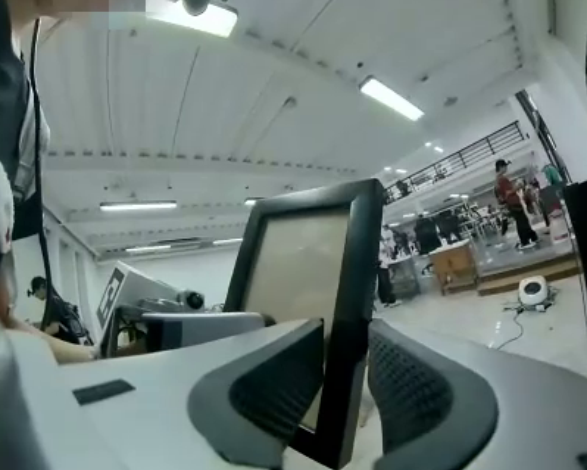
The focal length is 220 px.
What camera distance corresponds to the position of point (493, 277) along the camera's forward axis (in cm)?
241.0

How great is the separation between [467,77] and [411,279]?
11.993 ft

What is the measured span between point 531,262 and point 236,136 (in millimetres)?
4348

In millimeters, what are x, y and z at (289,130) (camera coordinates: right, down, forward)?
(-100, -1401, 2847)

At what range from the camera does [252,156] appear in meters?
3.35

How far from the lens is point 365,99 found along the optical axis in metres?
2.40

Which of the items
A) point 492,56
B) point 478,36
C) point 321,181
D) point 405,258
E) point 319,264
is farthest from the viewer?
point 321,181

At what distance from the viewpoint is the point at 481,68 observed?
1.77 meters

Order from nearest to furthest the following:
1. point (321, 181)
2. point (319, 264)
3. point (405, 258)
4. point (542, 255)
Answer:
point (319, 264) → point (542, 255) → point (405, 258) → point (321, 181)

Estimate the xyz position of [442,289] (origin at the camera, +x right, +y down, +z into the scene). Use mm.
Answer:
(2457, 988, 3187)

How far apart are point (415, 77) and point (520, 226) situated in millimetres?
2894

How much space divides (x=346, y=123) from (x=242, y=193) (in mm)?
2679

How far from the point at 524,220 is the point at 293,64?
13.005 ft

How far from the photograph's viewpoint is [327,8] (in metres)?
1.22

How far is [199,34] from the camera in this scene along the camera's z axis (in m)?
1.30

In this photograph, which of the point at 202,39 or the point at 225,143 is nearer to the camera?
the point at 202,39

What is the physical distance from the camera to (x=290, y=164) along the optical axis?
385.7 cm

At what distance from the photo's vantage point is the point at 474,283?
2.70 meters

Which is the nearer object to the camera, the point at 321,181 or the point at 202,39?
the point at 202,39

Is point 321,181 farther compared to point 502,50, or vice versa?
point 321,181

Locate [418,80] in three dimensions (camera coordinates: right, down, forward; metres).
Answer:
(1.461, -1.921, 2.064)

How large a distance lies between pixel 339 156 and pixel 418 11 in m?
2.80

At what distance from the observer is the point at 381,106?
2561 millimetres
